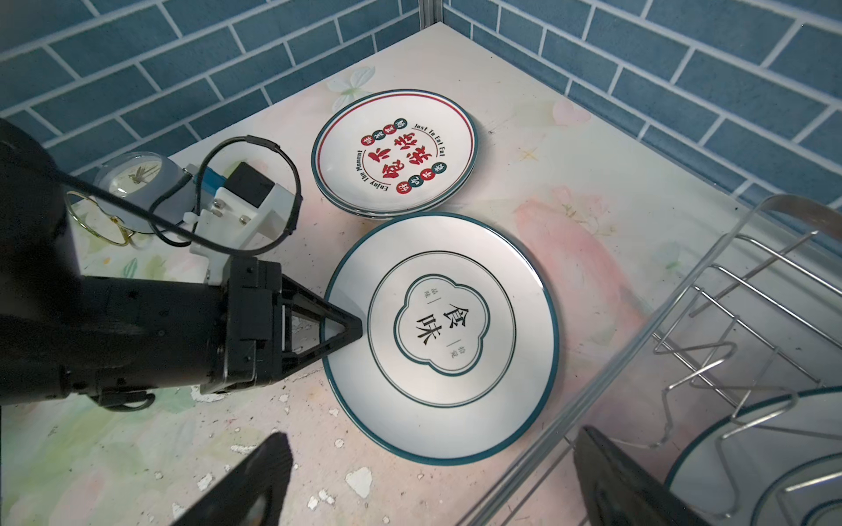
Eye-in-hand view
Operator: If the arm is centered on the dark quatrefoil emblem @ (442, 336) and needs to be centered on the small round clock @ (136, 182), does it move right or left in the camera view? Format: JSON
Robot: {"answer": "left"}
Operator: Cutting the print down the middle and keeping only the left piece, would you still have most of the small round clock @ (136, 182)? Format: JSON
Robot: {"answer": "yes"}
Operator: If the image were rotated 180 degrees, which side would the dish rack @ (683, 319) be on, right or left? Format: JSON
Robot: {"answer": "left"}
